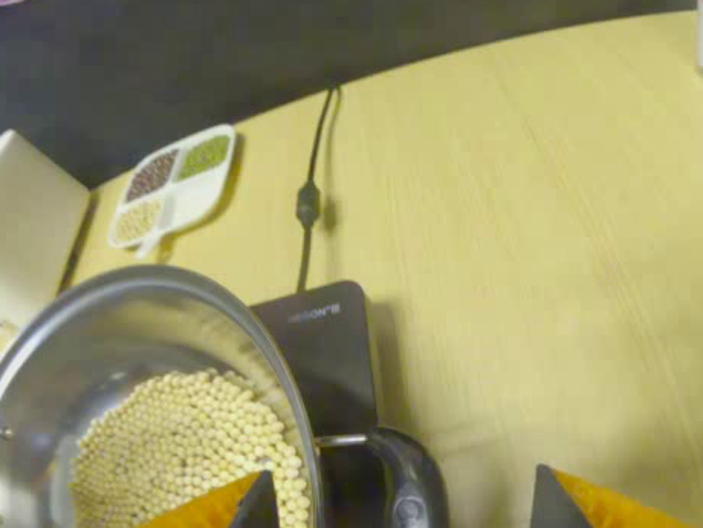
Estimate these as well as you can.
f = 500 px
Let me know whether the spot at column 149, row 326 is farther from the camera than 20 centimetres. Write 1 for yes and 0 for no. 1
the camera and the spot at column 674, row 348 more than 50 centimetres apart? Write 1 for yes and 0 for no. 0
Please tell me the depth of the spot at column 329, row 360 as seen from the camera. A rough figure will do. I'd estimate 25 centimetres.
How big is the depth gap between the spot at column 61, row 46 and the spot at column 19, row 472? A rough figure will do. It's 15 centimetres deeper.
